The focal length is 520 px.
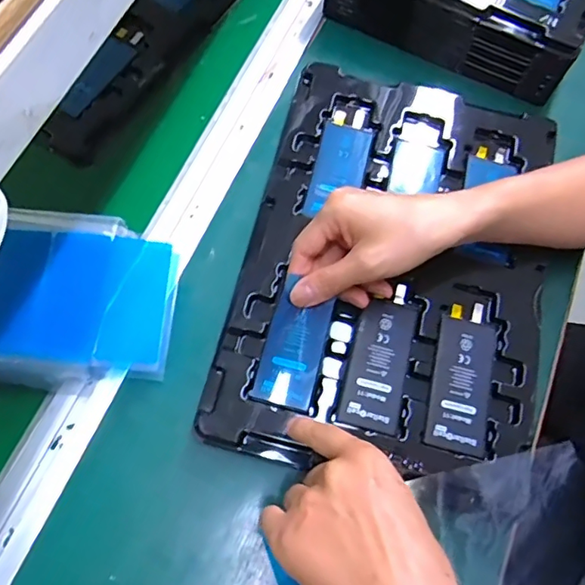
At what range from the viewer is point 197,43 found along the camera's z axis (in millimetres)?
505

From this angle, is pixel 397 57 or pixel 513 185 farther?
pixel 397 57

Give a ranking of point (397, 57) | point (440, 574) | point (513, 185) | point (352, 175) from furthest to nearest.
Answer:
point (397, 57)
point (352, 175)
point (513, 185)
point (440, 574)

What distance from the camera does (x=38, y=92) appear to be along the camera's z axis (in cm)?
23.9

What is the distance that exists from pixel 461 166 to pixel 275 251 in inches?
6.87

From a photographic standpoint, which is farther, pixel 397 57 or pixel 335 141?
pixel 397 57

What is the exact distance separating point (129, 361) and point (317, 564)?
18.3 centimetres

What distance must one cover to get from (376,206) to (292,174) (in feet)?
0.368

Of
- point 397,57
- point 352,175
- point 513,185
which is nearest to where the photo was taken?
point 513,185

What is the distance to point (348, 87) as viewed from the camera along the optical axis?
1.501ft

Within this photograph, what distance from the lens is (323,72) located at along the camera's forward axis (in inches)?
18.11

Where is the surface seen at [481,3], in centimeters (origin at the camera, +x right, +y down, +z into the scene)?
(16.0, -24.5, 44.1)

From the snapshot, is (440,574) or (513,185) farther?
(513,185)

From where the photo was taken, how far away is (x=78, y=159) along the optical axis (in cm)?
45.4

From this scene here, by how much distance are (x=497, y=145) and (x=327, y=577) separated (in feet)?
1.216

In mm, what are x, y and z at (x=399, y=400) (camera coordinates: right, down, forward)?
(76, 77, 370)

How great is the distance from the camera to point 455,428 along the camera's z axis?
36.4 cm

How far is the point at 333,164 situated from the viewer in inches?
17.10

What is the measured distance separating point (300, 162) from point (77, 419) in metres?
0.263

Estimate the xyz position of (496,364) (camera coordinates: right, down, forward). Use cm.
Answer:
(15.1, 5.4, 38.6)

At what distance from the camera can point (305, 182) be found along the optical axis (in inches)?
17.02

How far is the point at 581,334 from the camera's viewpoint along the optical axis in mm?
574

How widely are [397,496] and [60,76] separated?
263 millimetres
